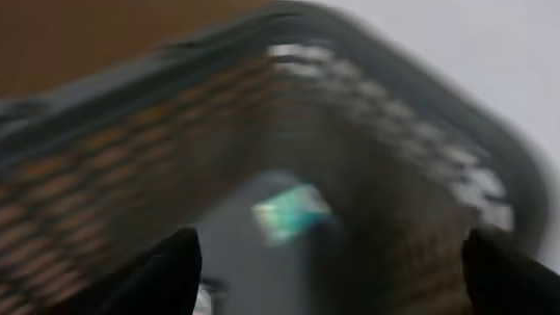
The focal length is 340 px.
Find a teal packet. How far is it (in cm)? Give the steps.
Pixel: (291, 212)
Edges: (260, 229), (321, 198)
Size in the image = √((321 − 260)² + (229 − 198)²) = 68 px
Actual size ≈ 9.3 cm
Distance = focal length × actual size ÷ size in the image = 340 × 9.3 ÷ 68 = 46.5 cm
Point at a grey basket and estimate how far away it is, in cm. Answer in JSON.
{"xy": [411, 138], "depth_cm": 34.4}
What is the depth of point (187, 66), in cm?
25.0
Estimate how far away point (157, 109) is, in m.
0.254
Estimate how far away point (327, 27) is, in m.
0.343
